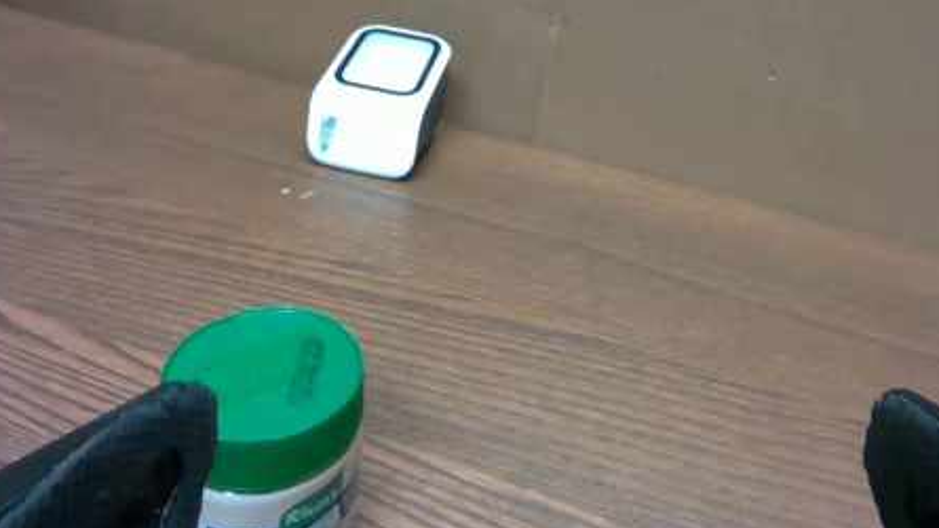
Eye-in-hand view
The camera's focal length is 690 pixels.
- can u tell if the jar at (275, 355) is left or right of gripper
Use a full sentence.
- To reach the jar at (275, 355), the hand has to go left.
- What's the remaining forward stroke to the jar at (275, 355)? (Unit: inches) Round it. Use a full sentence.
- In the gripper's forward direction, the gap from the tips to the jar at (275, 355) measures 5 inches.
